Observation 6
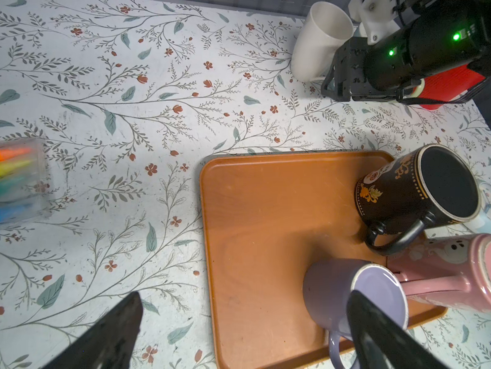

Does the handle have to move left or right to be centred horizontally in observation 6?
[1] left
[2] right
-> [1] left
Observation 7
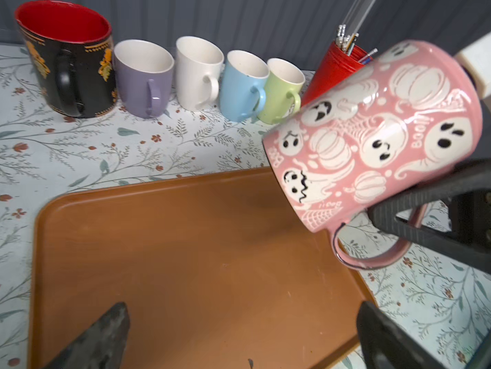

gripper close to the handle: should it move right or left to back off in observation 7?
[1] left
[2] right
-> [2] right
